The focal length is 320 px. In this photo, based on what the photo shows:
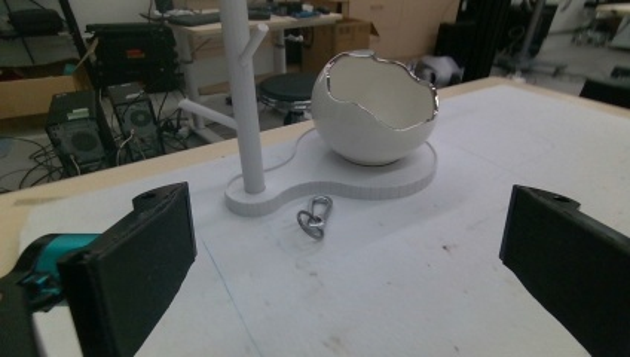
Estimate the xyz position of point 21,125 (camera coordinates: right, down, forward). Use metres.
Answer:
(-1.639, -0.291, 1.790)

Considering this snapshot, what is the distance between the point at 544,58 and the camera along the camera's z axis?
3588mm

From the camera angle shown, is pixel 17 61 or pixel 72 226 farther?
pixel 17 61

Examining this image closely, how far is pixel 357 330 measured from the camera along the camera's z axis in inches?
7.96

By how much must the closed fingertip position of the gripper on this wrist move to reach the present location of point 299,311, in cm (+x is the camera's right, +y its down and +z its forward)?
(-2.0, 8.2, 10.1)

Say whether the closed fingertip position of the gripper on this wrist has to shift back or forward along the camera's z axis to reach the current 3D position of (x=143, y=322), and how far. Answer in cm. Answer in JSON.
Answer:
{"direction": "back", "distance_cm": 5.1}

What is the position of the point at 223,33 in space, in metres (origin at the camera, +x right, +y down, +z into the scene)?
(-0.067, -0.107, 0.238)

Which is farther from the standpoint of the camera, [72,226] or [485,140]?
[485,140]

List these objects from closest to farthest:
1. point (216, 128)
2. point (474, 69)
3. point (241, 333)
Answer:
point (241, 333)
point (474, 69)
point (216, 128)

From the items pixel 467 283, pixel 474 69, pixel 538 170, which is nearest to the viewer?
pixel 467 283

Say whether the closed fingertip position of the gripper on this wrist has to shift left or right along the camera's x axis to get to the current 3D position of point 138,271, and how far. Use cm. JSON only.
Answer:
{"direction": "left", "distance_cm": 4.4}

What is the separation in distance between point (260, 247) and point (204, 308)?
0.219 ft

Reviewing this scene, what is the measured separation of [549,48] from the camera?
4.02 m

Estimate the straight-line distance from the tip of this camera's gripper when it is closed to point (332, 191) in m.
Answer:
0.22

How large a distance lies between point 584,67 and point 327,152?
4.21 m

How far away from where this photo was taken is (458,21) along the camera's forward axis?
312.5 centimetres

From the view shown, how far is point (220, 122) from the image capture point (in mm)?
264

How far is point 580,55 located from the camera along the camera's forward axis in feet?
12.54

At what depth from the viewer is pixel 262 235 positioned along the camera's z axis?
0.28m

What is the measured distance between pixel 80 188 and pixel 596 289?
427 millimetres

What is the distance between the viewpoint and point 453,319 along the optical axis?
0.21 meters

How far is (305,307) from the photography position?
0.22 meters

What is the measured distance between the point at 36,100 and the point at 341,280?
86.30 inches

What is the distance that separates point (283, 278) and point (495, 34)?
1.48 meters

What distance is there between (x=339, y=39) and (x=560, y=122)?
1796 millimetres

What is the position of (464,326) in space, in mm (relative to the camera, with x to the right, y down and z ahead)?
(97, 96, 206)

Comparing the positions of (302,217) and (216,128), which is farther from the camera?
(216,128)
